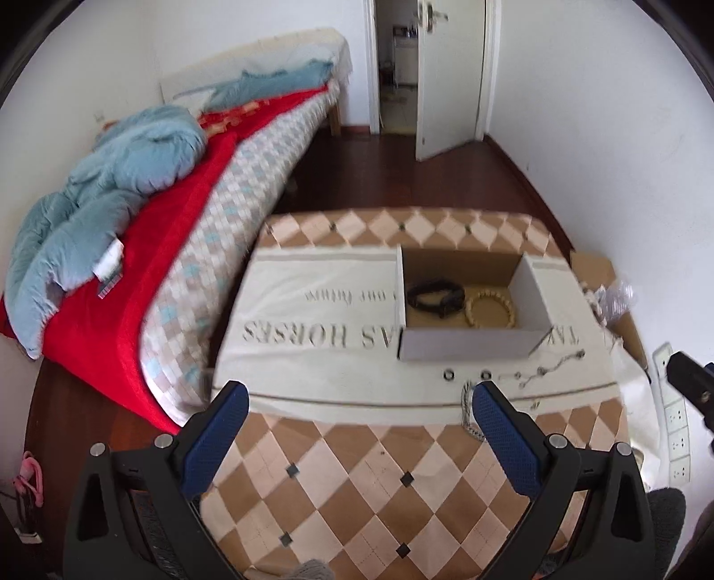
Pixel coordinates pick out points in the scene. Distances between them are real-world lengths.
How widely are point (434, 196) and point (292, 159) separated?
0.813 meters

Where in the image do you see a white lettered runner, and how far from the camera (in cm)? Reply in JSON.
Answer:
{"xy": [312, 357], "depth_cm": 32.9}

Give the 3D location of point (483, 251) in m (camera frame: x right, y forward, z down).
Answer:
(0.163, 0.328, -0.067)

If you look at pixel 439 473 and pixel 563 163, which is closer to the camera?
pixel 439 473

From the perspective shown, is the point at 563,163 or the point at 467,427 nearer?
the point at 467,427

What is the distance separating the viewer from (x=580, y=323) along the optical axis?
0.328m

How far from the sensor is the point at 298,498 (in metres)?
0.228

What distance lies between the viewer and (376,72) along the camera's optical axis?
4.860 feet

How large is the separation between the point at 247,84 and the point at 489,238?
74.20 inches

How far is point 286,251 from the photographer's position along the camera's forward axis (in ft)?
1.458

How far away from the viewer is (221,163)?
23.54 inches

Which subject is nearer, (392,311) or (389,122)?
(392,311)

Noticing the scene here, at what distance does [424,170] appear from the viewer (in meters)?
1.489

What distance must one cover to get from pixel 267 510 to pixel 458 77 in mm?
2120

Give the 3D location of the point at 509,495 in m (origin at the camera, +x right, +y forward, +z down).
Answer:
(0.165, 0.210, 0.211)

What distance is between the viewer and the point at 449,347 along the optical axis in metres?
0.288

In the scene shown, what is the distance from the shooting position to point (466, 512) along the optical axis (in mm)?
207

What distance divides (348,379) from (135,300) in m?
0.354
